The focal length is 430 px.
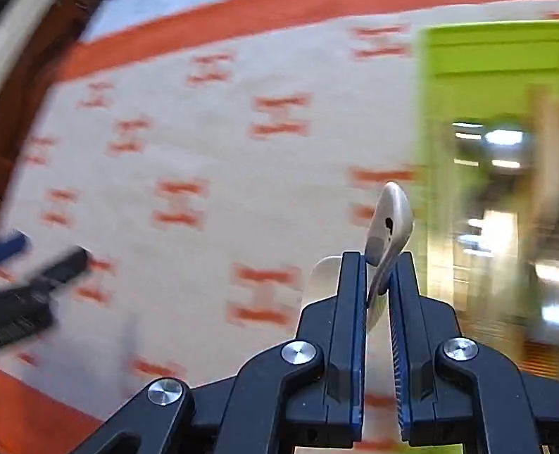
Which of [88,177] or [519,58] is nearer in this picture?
[519,58]

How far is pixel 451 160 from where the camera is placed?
271mm

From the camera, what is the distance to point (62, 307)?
0.367 meters

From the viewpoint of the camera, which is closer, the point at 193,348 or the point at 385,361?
the point at 385,361

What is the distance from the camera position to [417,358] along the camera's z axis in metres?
0.081

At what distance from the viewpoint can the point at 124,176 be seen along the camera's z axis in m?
0.396

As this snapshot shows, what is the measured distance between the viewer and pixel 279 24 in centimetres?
39.9

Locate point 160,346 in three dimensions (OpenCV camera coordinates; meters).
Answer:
(-0.092, 0.091, 0.311)

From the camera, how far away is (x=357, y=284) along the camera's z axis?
4.21 inches

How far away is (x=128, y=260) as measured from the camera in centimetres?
35.4

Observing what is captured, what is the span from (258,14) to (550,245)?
0.362m

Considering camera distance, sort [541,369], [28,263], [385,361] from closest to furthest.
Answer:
1. [541,369]
2. [385,361]
3. [28,263]

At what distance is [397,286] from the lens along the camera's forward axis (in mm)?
107

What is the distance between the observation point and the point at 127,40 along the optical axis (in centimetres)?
51.0

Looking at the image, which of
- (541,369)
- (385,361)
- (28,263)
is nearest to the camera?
(541,369)

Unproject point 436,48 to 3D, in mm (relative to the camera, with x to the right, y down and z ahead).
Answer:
(112, -129, 281)

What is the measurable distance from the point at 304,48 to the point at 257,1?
118 millimetres

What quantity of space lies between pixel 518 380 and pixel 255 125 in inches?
12.40

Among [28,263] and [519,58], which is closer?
[519,58]

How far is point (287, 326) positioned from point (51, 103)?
0.469m

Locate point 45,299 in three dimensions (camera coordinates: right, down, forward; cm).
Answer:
(-13.2, 4.4, 21.5)

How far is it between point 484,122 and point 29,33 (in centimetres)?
69.4

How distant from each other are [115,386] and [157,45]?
14.65 inches
